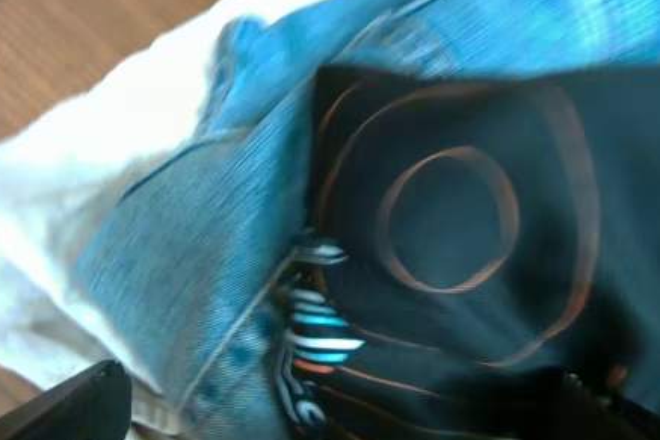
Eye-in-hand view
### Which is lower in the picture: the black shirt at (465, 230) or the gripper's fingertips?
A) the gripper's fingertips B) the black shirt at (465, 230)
A

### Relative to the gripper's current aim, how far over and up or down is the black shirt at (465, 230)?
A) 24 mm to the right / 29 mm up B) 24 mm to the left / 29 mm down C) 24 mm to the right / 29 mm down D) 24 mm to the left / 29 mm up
A

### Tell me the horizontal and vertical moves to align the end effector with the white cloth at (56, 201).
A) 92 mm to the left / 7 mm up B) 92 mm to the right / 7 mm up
A

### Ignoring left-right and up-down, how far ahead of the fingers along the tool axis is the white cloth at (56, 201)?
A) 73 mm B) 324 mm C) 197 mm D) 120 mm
A

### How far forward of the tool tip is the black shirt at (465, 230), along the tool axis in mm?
11 mm

